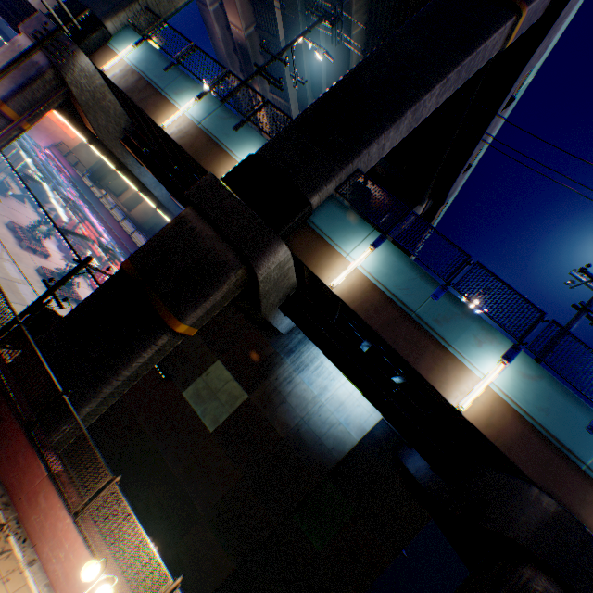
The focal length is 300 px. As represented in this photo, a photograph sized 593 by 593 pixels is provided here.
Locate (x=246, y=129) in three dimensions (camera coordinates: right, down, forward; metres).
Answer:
(-1.99, -6.70, 11.88)

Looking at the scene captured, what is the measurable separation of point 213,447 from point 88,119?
19.0 metres

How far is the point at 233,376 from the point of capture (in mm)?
18172

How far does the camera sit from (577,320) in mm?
9062

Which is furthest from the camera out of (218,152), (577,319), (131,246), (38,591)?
(131,246)

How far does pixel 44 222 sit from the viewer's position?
3136 cm

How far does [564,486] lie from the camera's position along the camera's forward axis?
24.8ft

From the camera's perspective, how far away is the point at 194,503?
54.4 feet

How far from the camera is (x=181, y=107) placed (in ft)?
41.6

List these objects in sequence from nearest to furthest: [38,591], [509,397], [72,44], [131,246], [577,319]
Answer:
[38,591], [509,397], [577,319], [72,44], [131,246]

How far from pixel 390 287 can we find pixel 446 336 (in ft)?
7.13

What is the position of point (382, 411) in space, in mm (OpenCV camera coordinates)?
(3385, 4556, 11711)

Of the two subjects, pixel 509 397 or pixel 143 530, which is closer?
pixel 143 530

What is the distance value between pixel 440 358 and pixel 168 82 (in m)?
15.7

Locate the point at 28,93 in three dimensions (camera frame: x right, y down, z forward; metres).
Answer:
(-12.26, -9.29, 13.55)

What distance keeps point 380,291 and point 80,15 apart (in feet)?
46.3

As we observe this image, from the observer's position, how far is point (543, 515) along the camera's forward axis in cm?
697

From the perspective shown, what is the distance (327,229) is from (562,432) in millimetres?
8759

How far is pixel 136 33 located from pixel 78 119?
5624mm

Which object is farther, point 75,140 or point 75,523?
point 75,140

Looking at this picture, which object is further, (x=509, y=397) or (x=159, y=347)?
(x=159, y=347)

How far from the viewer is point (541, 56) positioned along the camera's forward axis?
1460 centimetres

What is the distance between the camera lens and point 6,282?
75.7ft
